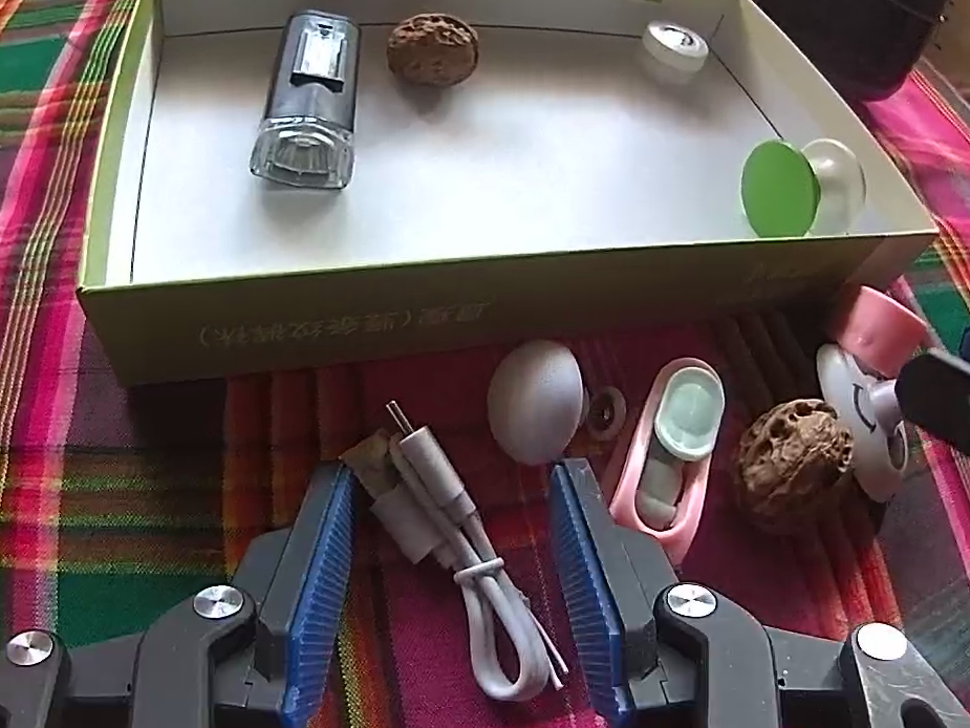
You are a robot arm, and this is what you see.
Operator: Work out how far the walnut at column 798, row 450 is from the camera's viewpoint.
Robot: 0.122 metres
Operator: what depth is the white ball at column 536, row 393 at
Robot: 0.124 metres
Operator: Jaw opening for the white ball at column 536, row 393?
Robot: 0.019 metres
